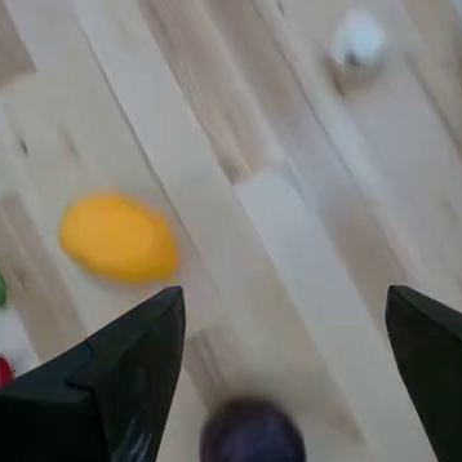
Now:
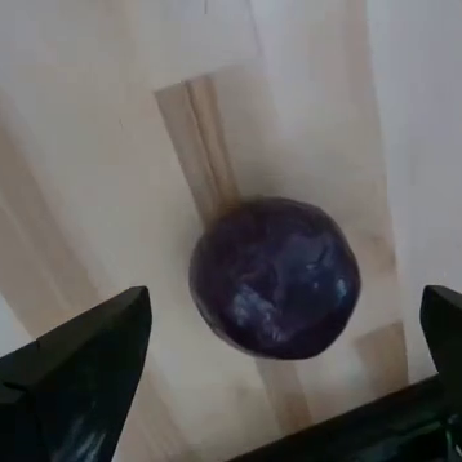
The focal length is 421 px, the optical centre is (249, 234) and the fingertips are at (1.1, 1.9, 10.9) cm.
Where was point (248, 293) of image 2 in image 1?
[230, 449]
